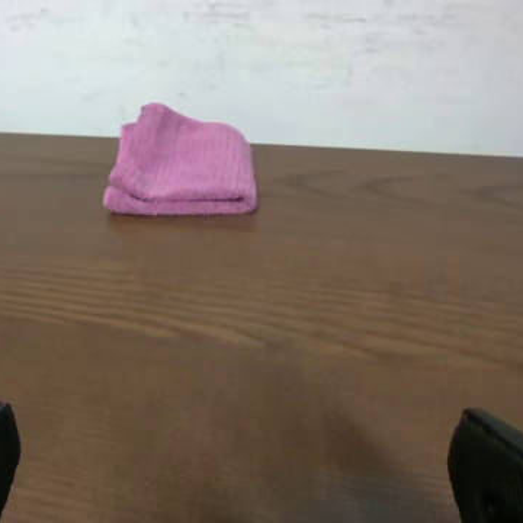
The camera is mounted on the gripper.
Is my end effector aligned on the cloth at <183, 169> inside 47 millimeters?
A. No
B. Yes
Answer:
A
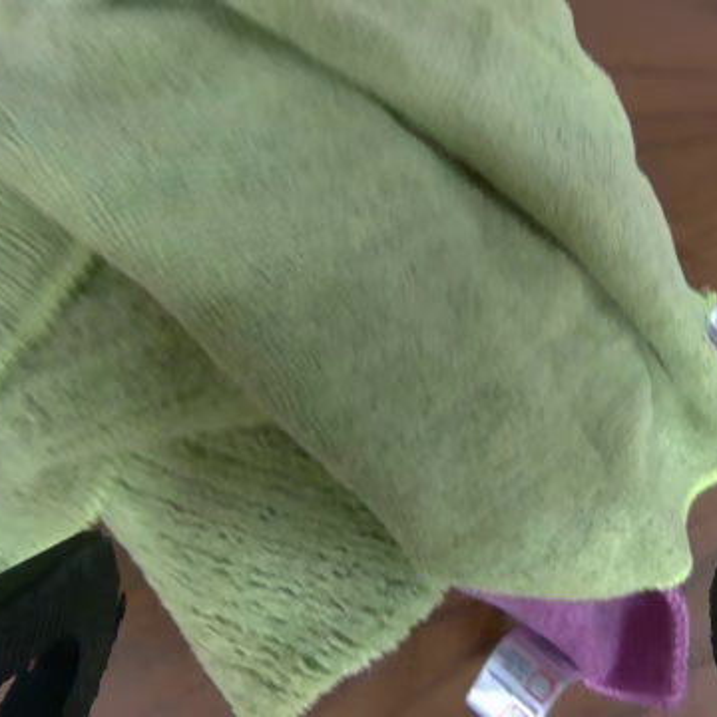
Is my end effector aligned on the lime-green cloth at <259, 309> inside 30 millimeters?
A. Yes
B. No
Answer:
B
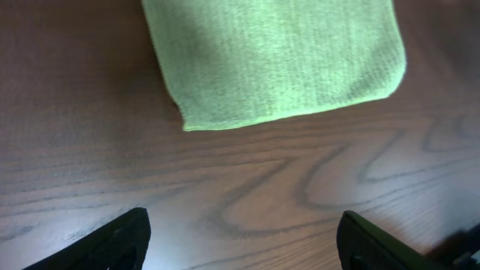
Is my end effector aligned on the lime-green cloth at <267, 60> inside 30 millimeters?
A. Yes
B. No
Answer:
B
